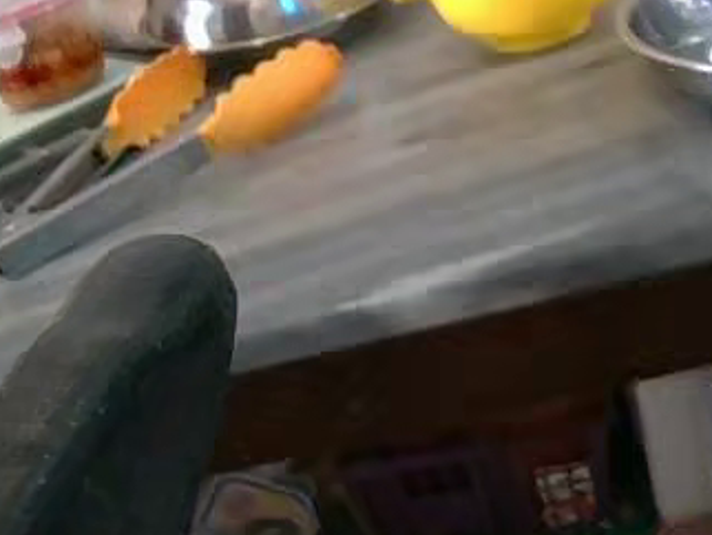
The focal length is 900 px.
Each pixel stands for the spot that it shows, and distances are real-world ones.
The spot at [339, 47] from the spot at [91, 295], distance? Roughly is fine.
Around 45 centimetres.
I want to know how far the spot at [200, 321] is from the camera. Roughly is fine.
Roughly 9 centimetres.
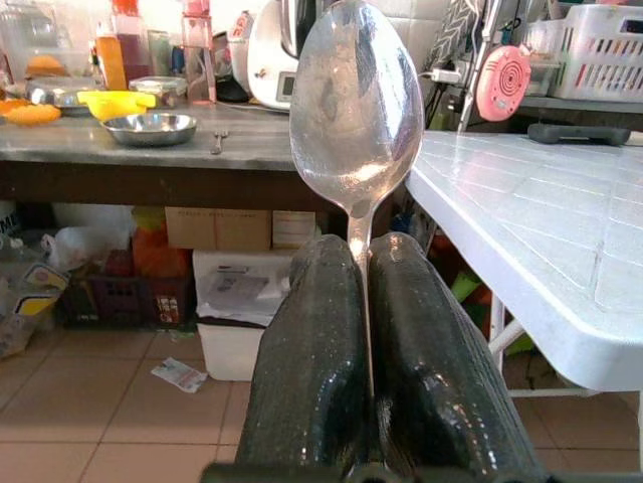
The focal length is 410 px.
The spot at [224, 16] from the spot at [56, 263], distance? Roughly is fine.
Around 86 centimetres.
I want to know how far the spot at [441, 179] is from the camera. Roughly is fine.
Roughly 57 centimetres.
